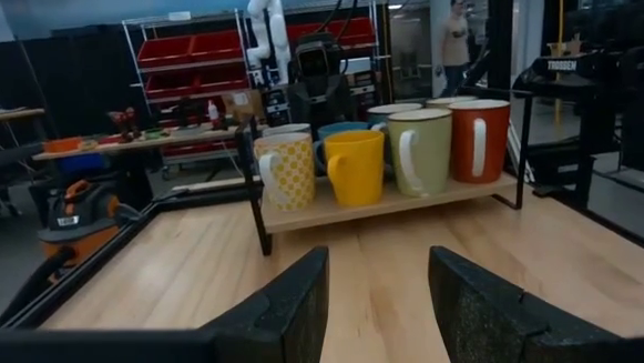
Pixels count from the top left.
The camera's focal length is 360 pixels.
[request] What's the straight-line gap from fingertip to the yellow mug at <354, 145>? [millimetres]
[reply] 400
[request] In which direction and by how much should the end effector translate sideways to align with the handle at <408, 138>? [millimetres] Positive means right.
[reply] 67
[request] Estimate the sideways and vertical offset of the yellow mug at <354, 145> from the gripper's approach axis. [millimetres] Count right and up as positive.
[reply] -10, -39
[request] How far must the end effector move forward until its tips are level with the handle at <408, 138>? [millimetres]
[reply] 417
